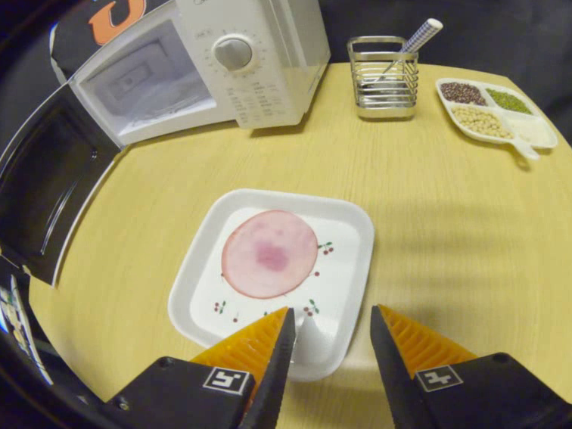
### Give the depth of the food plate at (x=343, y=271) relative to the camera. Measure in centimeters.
17

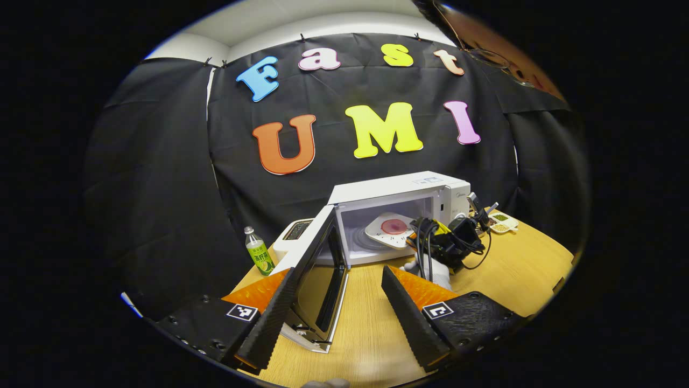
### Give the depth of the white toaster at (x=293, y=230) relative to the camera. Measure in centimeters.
48

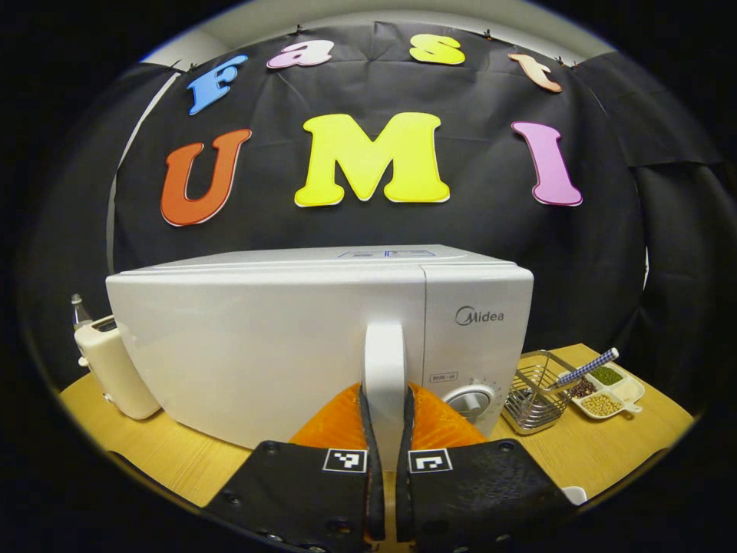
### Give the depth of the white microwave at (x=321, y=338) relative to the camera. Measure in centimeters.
13

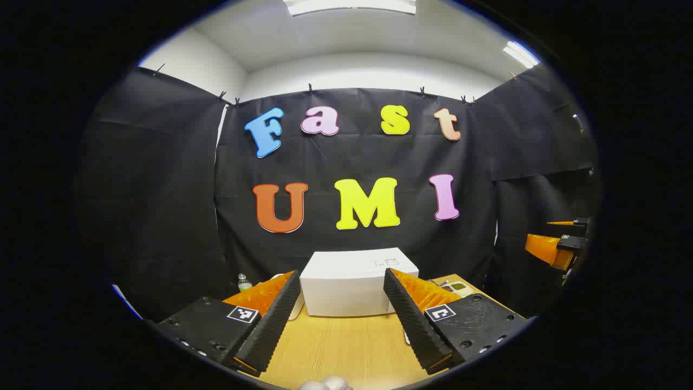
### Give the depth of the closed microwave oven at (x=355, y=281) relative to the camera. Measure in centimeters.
47

